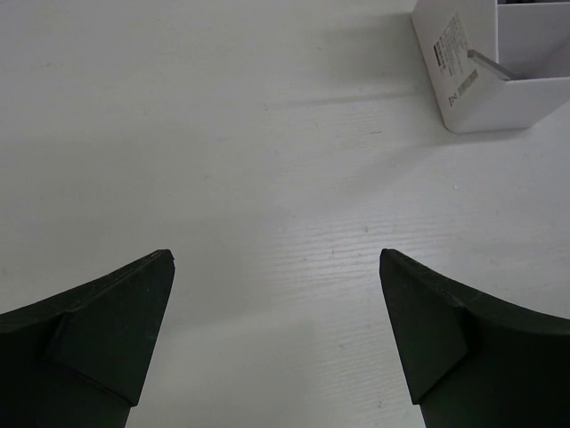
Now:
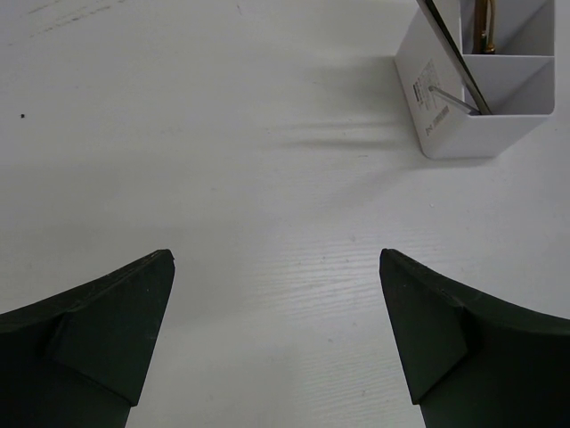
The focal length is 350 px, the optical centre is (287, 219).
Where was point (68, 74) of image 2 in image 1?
[36, 50]
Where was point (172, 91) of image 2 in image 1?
[156, 65]
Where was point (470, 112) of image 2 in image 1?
[505, 77]
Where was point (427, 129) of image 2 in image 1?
[451, 98]
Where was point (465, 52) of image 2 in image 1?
[499, 2]
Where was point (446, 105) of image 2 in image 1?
[475, 69]
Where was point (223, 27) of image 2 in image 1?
out of view
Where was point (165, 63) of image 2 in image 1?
[146, 33]
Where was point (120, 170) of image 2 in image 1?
[100, 160]
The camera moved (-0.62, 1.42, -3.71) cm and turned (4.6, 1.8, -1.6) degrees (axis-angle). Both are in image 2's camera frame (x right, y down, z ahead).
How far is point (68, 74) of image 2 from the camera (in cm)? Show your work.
Same point in image 1: (36, 50)
Lens distortion: small
Without the rotation = (36, 50) rotated by (-4.6, -1.8, 1.6) degrees = (33, 73)
Disparity in x = 33 − 68 = -35 px
Pixels from centre = 33 − 287 = -254 px
Depth = (focal length × move right − pixels from centre × move ahead) ÷ disparity = (350 × (-0.62) − (-254) × (-3.71)) ÷ (-35) = (-217 − 942.34) ÷ (-35) = -1159.34 ÷ (-35) = 33.1 cm
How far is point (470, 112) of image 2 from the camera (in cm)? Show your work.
Same point in image 1: (505, 77)
Lens distortion: small
Without the rotation = (505, 77) rotated by (-4.6, -1.8, 1.6) degrees = (488, 117)
Disparity in x = 488 − 470 = 18 px
Pixels from centre = 488 − 287 = 201 px
Depth = (focal length × move right − pixels from centre × move ahead) ÷ disparity = (350 × (-0.62) − 201 × (-3.71)) ÷ 18 = (-217 − (-745.71)) ÷ 18 = 528.71 ÷ 18 = 29.4 cm
